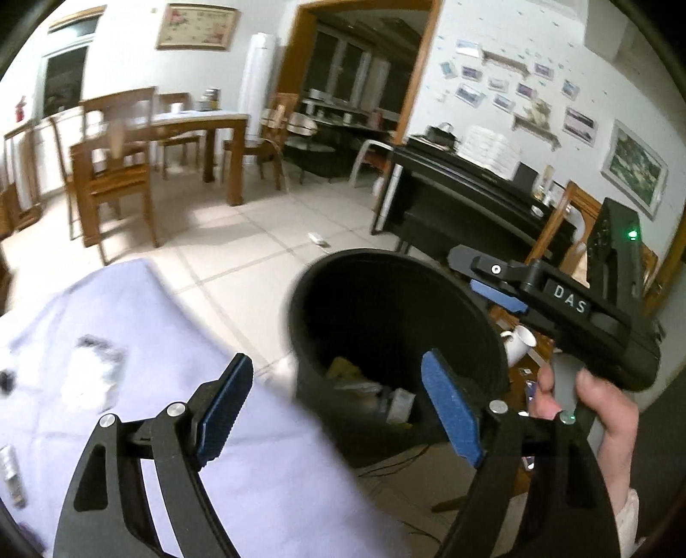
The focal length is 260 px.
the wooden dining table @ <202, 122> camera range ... 138 centimetres
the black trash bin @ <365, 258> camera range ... 36 centimetres
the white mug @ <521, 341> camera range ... 57 centimetres
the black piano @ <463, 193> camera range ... 144 centimetres
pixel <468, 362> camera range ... 33 centimetres
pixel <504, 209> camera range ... 128 centimetres
